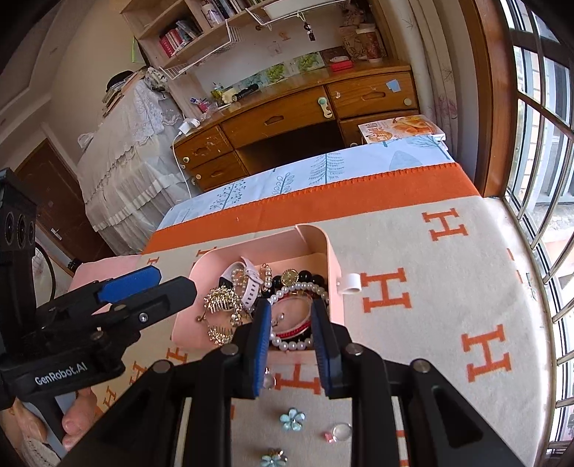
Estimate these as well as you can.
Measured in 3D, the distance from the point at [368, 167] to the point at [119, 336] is 37 centimetres.
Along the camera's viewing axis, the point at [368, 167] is 34 centimetres out.
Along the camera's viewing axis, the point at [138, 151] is 106 centimetres out.
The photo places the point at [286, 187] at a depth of 39 centimetres.
